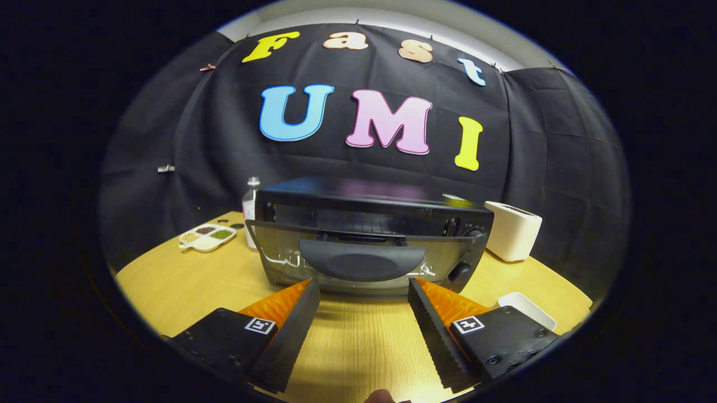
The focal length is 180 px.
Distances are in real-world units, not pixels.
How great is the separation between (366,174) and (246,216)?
0.499m

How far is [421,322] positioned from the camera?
9.8 cm

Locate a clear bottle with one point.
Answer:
(250, 210)

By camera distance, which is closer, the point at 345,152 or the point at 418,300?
the point at 418,300

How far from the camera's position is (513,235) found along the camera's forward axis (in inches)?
14.88

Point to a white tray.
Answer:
(527, 310)

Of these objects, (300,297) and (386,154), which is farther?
(386,154)

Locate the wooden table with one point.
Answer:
(168, 280)

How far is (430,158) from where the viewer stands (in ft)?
2.436

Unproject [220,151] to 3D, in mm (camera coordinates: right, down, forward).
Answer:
(-664, -305, 624)

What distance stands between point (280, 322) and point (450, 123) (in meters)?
0.947

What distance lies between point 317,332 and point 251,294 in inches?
5.02

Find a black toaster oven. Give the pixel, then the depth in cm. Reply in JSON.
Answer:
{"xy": [367, 210], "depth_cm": 18.5}

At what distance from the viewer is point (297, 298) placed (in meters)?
0.110

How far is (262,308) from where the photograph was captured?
8.8cm

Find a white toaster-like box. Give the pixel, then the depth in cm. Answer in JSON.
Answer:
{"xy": [513, 230], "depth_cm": 38.3}

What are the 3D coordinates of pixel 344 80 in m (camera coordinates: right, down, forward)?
(-0.085, -0.659, 0.622)

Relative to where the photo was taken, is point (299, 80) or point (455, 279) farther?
point (299, 80)

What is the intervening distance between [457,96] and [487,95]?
269 millimetres

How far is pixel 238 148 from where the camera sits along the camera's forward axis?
0.639 m

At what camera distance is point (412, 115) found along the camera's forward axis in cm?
68.9

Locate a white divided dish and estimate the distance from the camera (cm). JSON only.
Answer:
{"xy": [207, 236], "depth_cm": 34.9}

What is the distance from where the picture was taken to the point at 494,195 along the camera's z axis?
824 millimetres
